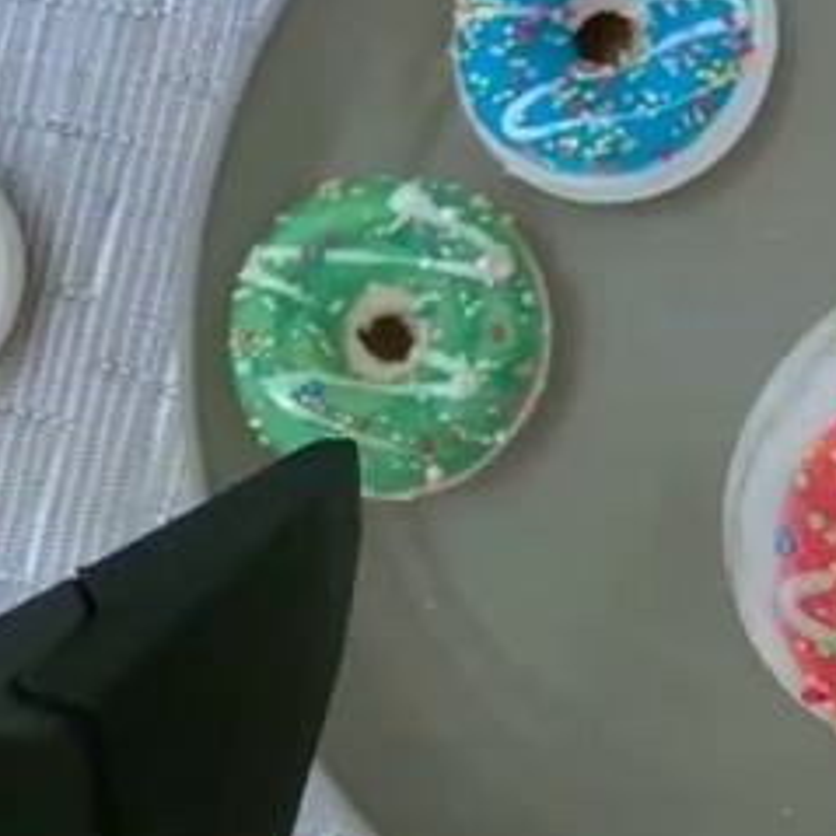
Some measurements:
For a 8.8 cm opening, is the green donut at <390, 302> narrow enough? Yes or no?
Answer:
yes
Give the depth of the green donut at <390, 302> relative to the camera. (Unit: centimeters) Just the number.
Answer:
17.2
